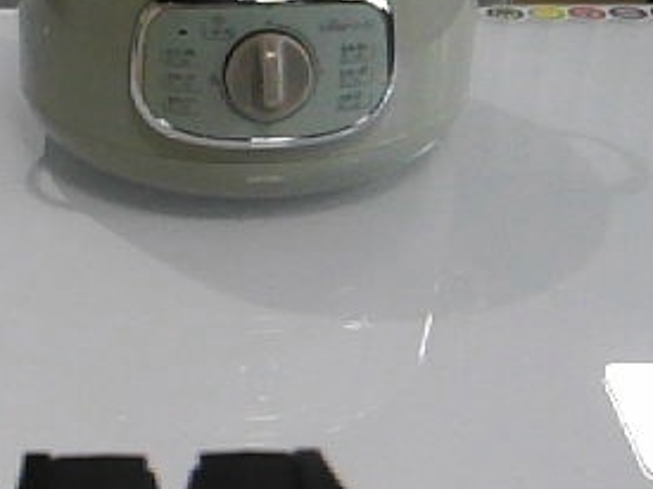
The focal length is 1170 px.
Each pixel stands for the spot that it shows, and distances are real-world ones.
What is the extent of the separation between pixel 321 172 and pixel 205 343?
0.375ft

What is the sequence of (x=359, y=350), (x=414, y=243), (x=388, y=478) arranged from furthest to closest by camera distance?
(x=414, y=243) > (x=359, y=350) > (x=388, y=478)

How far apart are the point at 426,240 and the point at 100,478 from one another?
47.3 cm

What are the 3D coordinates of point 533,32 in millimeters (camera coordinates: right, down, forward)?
(137, -143, 813)

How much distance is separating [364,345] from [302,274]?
2.33 inches

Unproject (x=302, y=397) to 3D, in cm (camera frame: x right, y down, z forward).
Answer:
(-1.0, 6.1, 46.8)

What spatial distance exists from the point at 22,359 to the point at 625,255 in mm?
287

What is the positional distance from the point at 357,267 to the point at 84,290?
0.420 ft

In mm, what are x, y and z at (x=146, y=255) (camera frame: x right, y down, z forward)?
(-85, 5, 550)

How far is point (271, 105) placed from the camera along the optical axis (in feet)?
1.731

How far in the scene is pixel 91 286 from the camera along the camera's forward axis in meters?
0.526

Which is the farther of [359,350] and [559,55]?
[559,55]

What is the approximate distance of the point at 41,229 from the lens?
1.854 ft

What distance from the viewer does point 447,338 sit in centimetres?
51.0

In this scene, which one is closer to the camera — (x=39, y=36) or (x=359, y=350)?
(x=359, y=350)

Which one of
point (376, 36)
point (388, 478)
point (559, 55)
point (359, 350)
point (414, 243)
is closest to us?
point (388, 478)

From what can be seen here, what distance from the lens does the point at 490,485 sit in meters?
0.433

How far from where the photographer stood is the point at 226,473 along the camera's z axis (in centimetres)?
11.5

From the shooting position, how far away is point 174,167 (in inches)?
21.84

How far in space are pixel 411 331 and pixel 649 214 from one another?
0.167 meters

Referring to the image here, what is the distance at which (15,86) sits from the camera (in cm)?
70.1

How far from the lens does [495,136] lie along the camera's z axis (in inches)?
26.75
